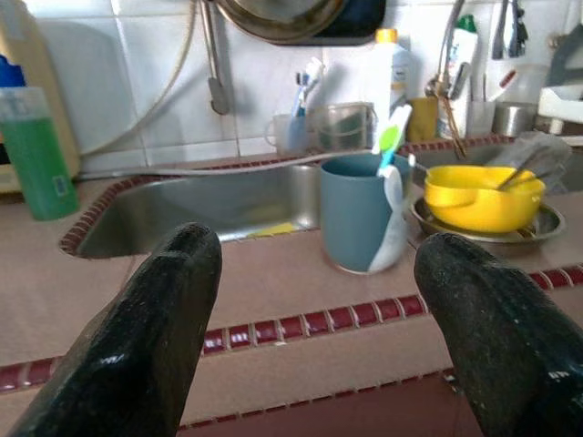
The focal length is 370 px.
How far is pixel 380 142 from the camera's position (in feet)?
1.143

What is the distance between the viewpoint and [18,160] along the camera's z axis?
463 mm

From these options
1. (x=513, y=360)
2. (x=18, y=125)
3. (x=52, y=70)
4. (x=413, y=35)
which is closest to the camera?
(x=513, y=360)

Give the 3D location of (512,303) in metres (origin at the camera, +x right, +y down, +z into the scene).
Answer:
(0.039, 0.016, 0.066)

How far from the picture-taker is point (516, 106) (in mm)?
796

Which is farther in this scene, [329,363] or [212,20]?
[212,20]

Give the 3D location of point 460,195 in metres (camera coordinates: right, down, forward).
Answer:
(0.145, -0.019, 0.323)

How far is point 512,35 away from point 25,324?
759 mm

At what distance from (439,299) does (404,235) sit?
23.7 centimetres

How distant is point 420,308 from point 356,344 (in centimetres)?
5.8

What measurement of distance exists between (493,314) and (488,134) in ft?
2.888

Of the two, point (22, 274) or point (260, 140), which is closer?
point (22, 274)

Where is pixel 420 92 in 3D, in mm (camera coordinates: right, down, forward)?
(277, -277, 812)

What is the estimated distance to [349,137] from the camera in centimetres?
69.3

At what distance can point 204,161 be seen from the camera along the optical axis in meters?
0.753

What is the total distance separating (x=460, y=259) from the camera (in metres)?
0.084

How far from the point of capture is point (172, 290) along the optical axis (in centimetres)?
7.0

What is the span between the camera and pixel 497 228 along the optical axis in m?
0.336

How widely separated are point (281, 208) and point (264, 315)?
46.9 cm

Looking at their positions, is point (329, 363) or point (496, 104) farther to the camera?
point (496, 104)

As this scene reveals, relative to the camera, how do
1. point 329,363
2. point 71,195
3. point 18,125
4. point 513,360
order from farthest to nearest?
point 71,195, point 18,125, point 329,363, point 513,360

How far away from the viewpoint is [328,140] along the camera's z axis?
2.279 feet
